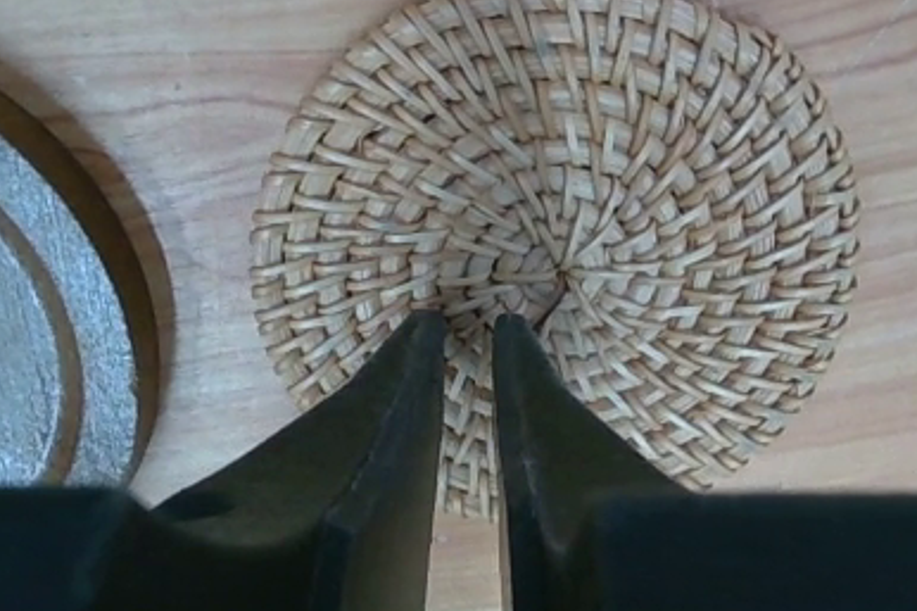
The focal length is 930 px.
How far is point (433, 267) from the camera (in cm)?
14.9
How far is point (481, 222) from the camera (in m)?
0.15
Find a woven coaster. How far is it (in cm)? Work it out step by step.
Location: (595, 158)
Opposite edges: (253, 279), (856, 198)
Span in the image = √((856 - 253)² + (279 - 198)²) = 608 px
True span ≈ 9.9 cm
Depth = focal length × true span / span in the image = 930 × 9.9 / 608 = 15.1 cm
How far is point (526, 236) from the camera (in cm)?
14.8
